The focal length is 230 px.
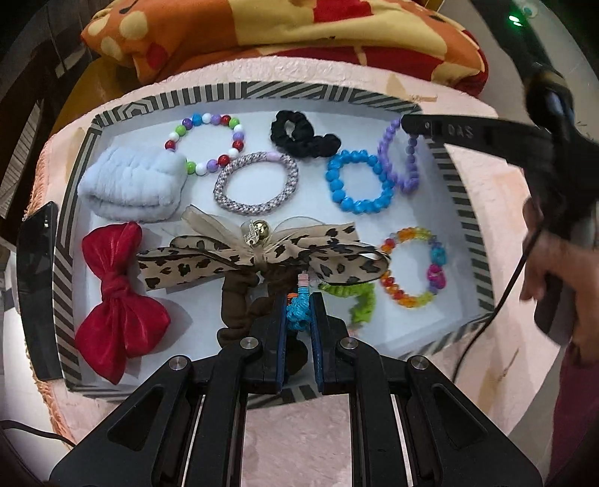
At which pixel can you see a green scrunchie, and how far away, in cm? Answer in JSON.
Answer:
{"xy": [359, 302], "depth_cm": 15.2}

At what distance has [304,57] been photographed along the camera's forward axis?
0.20 m

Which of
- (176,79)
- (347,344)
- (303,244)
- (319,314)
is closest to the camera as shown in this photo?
(347,344)

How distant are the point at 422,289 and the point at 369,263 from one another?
0.317 feet

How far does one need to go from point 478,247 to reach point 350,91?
0.18 m

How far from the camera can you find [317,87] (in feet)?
0.55

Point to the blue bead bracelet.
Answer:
[359,182]

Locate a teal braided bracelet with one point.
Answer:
(298,313)

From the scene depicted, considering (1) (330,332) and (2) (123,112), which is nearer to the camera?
(1) (330,332)

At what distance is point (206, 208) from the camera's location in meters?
0.15

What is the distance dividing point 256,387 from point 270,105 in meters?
0.21

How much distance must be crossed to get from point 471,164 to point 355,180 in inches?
8.33

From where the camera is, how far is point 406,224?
0.591ft

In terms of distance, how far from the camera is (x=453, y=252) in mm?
180

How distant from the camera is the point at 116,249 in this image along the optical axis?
115 millimetres

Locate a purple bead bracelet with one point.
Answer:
(399, 161)

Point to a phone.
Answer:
(36, 285)

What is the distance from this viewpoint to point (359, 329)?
14.9 cm

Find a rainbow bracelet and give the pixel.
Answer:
(414, 268)

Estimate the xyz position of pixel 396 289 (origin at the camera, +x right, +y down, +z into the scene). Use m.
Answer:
(0.074, 0.033, 0.157)

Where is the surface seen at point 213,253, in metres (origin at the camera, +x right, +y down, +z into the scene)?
(-0.046, 0.005, 0.122)

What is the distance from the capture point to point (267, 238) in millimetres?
142

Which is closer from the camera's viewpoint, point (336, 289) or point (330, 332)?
point (330, 332)
